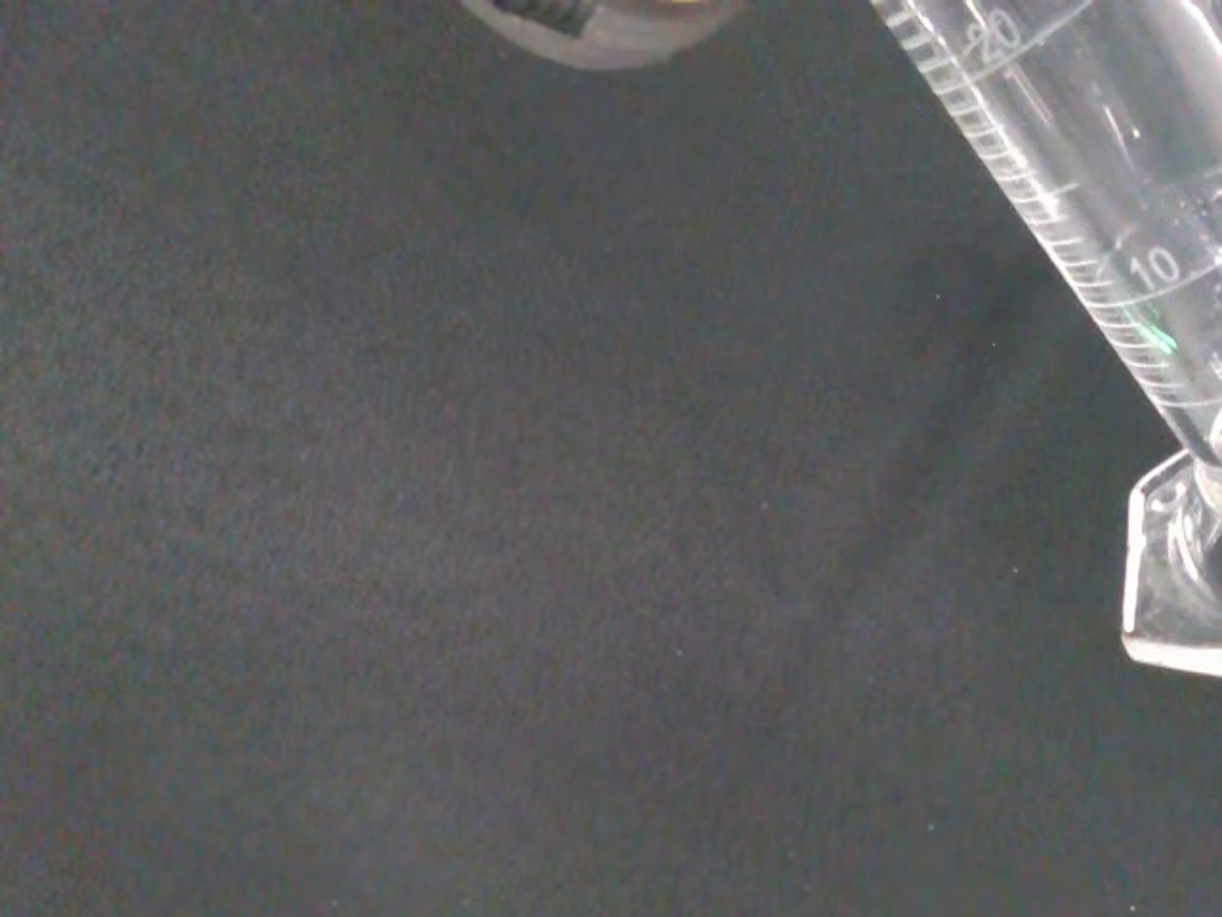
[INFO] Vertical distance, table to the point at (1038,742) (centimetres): 0.0
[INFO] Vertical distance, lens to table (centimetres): 27.2
